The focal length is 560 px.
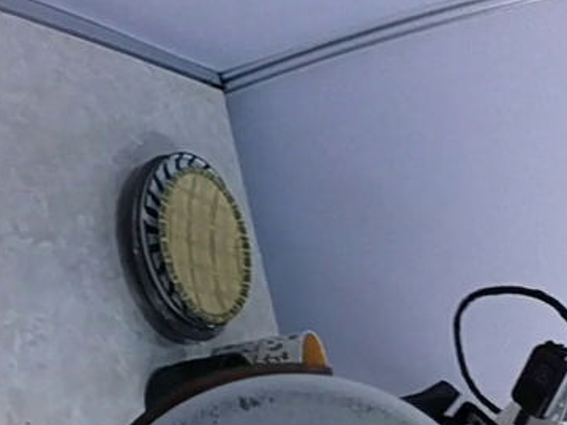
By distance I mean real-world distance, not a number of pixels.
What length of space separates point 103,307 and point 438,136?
573 millimetres

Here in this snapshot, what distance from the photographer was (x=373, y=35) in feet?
2.808

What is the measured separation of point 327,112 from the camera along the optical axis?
0.902 meters

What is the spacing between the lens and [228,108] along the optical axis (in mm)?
959

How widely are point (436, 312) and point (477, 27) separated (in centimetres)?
45.5

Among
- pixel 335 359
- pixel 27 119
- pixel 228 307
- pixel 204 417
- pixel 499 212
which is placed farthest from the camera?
pixel 335 359

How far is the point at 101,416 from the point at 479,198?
0.625 m

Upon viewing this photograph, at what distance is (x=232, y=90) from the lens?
946 mm

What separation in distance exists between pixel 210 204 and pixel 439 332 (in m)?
0.428

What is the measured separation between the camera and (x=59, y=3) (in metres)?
0.537

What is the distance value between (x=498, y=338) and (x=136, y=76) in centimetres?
64.6

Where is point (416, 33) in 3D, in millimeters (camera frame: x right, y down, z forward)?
(211, -288, 849)

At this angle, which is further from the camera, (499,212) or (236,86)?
(236,86)

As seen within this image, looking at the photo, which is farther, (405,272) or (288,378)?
(405,272)

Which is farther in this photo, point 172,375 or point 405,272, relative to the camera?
point 405,272

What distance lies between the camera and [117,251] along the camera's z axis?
20.94 inches

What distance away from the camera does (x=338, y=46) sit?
2.871ft

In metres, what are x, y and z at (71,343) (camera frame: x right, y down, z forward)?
(-0.179, 0.108, 0.439)

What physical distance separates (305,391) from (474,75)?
2.739 ft

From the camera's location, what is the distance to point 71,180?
1.621ft

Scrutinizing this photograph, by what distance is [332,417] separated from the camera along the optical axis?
3.01 inches

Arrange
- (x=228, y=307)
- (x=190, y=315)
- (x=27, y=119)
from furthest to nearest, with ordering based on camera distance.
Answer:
(x=228, y=307)
(x=190, y=315)
(x=27, y=119)

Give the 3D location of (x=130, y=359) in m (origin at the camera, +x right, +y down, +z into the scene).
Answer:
(-0.146, 0.138, 0.505)
